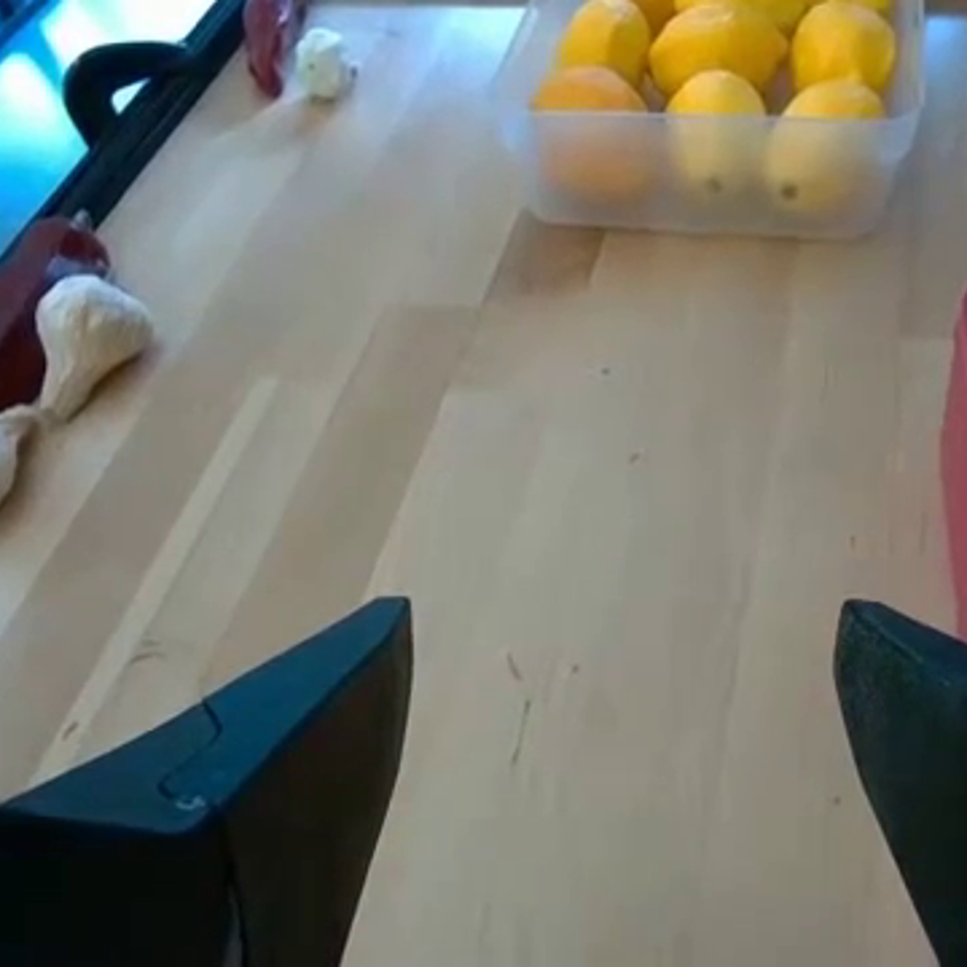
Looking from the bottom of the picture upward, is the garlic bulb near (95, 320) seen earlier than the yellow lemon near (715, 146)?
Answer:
yes
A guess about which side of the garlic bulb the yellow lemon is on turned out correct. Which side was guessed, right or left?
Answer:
right
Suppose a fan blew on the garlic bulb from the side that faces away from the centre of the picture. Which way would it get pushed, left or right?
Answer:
right
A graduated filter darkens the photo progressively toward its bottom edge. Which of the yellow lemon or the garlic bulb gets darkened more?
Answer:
the garlic bulb
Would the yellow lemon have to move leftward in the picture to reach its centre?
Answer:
yes
